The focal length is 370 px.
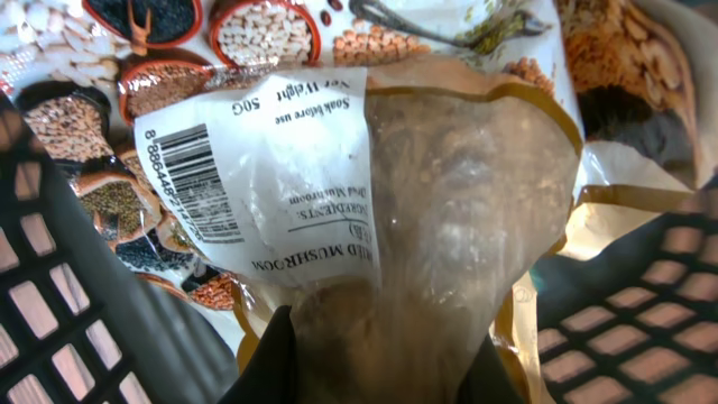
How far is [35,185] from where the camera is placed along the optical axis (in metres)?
0.187

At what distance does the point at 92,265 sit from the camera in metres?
0.209

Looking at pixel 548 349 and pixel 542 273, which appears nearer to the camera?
pixel 548 349

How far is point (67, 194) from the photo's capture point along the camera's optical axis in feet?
0.667

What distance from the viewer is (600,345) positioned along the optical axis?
0.712 feet

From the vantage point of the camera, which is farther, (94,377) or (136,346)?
(136,346)

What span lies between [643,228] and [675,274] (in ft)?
0.127

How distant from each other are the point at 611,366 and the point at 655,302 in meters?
0.059

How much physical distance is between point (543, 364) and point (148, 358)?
243mm

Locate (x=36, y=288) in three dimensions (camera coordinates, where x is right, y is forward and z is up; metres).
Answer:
(-0.158, 0.176, -0.042)

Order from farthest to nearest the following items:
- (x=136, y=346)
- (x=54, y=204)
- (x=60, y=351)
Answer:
(x=136, y=346), (x=54, y=204), (x=60, y=351)

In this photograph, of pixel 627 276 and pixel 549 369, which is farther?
pixel 627 276

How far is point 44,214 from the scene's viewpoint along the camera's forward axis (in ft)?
0.632

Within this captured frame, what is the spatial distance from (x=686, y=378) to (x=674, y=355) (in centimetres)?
1.5

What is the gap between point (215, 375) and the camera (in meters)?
0.238

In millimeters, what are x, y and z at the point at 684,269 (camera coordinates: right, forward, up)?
(209, 232, -43)

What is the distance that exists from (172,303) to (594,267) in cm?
29.2

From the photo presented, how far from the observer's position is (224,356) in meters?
0.237

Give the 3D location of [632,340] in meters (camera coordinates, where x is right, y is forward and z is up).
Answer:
(0.159, 0.211, -0.081)

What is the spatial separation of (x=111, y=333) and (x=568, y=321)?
0.285m

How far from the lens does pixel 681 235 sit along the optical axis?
240mm

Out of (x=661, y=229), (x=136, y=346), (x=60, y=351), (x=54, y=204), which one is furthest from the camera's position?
(x=661, y=229)

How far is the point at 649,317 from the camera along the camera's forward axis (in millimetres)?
220
